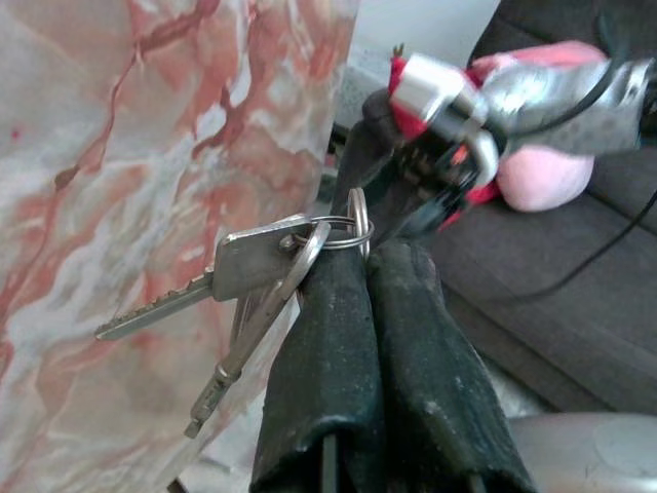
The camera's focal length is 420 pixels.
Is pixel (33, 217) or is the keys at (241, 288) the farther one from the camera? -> Pixel (33, 217).
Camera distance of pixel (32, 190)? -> 205 mm.
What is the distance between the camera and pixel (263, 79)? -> 312 mm.
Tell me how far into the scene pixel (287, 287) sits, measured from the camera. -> 88 mm.
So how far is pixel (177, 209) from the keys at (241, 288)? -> 229 mm.
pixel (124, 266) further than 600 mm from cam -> No.
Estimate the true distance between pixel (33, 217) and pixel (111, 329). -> 133 mm.
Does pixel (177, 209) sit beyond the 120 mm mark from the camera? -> Yes.
